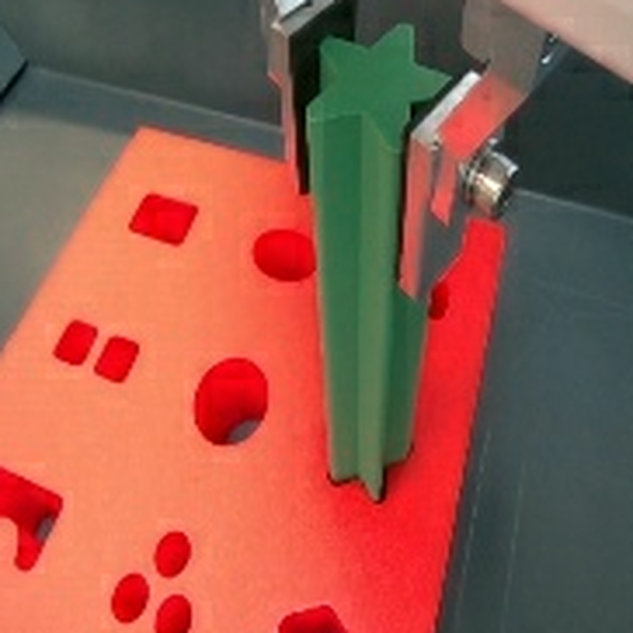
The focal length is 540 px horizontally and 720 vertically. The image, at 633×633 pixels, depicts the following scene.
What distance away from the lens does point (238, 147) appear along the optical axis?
410 mm

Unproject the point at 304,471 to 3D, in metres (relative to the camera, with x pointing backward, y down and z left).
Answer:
(-0.241, 0.052, 0.005)

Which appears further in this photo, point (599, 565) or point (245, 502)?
point (599, 565)

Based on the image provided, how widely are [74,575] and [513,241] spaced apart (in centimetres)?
28.5

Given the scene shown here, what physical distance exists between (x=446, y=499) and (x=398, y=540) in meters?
0.026

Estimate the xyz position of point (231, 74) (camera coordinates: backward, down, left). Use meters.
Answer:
(-0.409, -0.135, 0.063)

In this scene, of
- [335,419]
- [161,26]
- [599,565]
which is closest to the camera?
[335,419]

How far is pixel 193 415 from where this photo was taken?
25.8cm

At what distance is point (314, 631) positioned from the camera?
239 mm

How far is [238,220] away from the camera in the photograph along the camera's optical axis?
0.308m

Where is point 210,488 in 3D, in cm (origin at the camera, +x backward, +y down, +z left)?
(-24.1, 5.7, 4.7)

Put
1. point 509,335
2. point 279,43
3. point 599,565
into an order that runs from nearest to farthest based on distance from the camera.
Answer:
1. point 279,43
2. point 599,565
3. point 509,335

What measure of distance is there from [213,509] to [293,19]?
16.3cm

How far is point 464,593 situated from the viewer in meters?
0.259

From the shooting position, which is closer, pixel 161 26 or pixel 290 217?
pixel 290 217

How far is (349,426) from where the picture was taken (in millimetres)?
204

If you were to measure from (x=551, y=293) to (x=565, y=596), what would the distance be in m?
0.138

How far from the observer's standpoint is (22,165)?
0.419m

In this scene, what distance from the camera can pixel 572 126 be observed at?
33.4 centimetres

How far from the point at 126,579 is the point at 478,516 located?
0.554 ft

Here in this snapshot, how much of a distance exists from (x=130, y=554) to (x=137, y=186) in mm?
165

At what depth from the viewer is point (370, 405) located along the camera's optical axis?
0.620 feet
